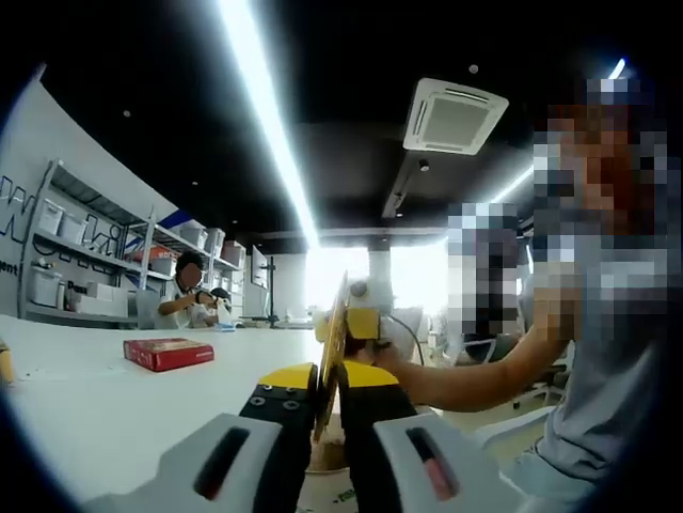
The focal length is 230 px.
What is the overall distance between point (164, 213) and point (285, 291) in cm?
316.1

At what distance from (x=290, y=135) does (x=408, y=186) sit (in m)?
1.933

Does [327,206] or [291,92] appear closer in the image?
[291,92]

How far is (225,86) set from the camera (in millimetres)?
1394

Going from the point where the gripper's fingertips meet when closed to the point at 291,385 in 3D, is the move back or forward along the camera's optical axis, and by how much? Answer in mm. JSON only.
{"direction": "back", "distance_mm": 40}

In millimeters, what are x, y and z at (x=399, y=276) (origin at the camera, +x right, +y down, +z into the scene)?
(1505, 407, 5012)

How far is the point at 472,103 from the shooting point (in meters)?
1.323

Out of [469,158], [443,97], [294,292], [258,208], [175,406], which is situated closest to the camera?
[175,406]

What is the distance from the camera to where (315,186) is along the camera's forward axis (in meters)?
3.251

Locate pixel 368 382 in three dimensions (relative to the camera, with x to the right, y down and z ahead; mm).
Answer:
(15, 53, 86)

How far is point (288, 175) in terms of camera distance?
266.4 cm

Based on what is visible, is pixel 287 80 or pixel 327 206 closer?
pixel 287 80

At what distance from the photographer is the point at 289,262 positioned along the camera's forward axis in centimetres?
536.1

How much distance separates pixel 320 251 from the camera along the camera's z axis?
5.422 meters

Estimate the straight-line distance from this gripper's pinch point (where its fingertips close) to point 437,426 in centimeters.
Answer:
8.4

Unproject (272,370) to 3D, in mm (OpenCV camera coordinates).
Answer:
(-160, 290, 518)

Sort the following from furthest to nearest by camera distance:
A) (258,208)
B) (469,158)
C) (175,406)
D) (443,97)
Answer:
(258,208), (469,158), (443,97), (175,406)

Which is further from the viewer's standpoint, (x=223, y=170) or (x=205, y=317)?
(x=223, y=170)

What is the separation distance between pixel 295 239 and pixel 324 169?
2.732 meters

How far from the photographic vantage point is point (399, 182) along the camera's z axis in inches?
122.96

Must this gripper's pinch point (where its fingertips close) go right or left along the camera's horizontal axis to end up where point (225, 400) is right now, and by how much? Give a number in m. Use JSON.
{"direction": "left", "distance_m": 0.177}

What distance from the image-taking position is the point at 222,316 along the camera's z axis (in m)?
1.410

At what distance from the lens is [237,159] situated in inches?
96.27

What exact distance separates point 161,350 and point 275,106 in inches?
79.11

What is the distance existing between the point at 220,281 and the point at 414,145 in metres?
3.831

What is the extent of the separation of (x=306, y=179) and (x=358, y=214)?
5.012 feet

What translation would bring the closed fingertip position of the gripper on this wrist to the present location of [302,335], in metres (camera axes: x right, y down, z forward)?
(-0.212, 0.466, 1.328)
